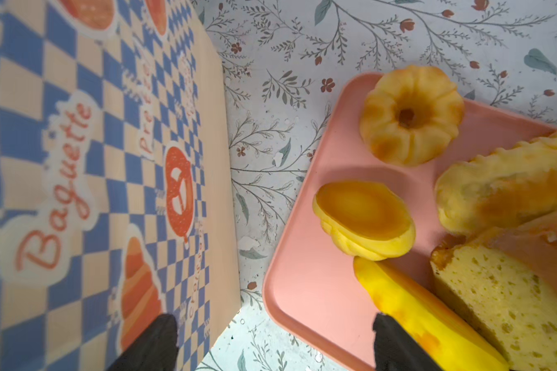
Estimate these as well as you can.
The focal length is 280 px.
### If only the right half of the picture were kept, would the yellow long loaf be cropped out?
no

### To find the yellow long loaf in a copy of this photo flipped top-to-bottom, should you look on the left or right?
right

